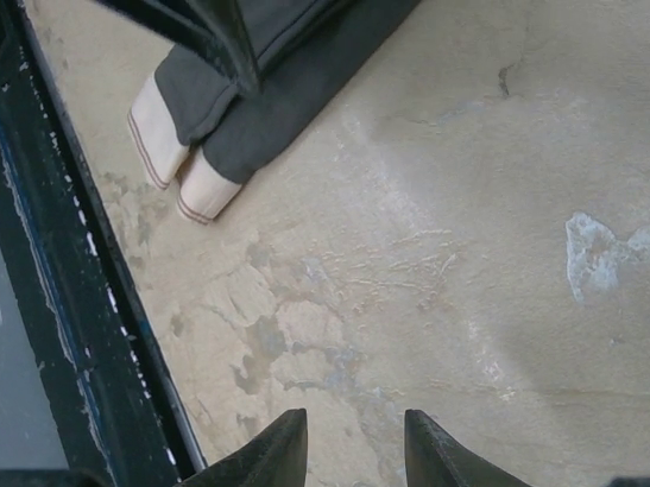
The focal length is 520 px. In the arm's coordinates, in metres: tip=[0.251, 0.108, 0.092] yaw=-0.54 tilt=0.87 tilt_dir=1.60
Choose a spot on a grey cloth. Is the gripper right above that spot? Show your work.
Grey cloth: at (197, 92)
Where the gripper would land: (462, 368)
Gap right in the image ≈ -0.136 m
Gap up in the image ≈ 0.137 m
Image right, in the arm's axes = (cos(yaw), sin(yaw)) = (cos(-0.54), sin(-0.54)) = (0.858, -0.514)
Image up, in the arm's axes = (-sin(yaw), cos(yaw)) = (0.514, 0.858)
Move = gap right × image right + gap up × image up = -0.136 × (0.858, -0.514) + 0.137 × (0.514, 0.858) = (-0.046, 0.187) m
Target = tip + move = (0.251, 0.108) + (-0.046, 0.187) = (0.205, 0.295) m
Length of the move = √((-0.046)² + 0.187²) = 0.193 m
Lined up (within 0.02 m)? 0.193 ≥ 0.02, so no
